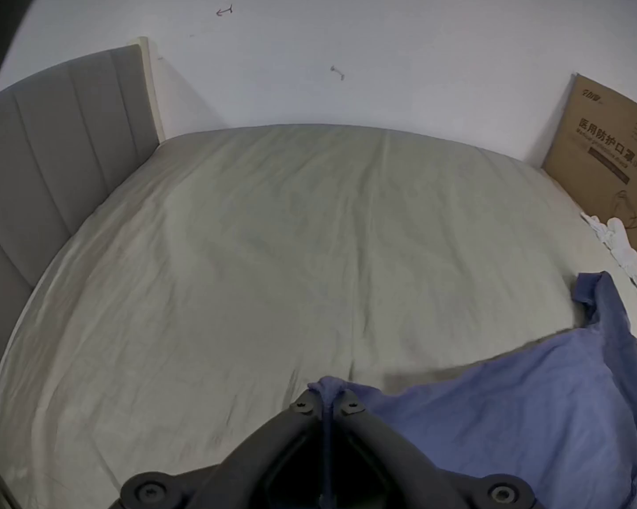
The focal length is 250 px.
- Which is farther out, the spot at pixel x=459, y=78 or the spot at pixel x=518, y=442? Use a full sentence.
- Of the two, the spot at pixel x=459, y=78 and the spot at pixel x=518, y=442, the farther is the spot at pixel x=459, y=78.
- is the spot at pixel x=291, y=428 nearer to camera compared to the spot at pixel x=149, y=280
True or false?
- true
- Distance of the spot at pixel x=261, y=298 from the lens? Give it in cm. Use a full sentence.
- The spot at pixel x=261, y=298 appears at a camera distance of 24.9 centimetres.
- Tell me the distance between the spot at pixel x=518, y=442 and the spot at pixel x=261, y=298. Give it in cm. Use a full sentence.
- The straight-line distance between the spot at pixel x=518, y=442 and the spot at pixel x=261, y=298 is 29.1 centimetres.
- Depth of the spot at pixel x=471, y=351 from the viewer? Give it in cm. Use a full sentence.
- In this image, the depth of the spot at pixel x=471, y=351 is roughly 20.6 centimetres.
- depth from camera for the spot at pixel x=318, y=373
Give it in cm. Use a full sentence.
- Relative to the camera, the spot at pixel x=318, y=373 sits at a depth of 19.5 centimetres.
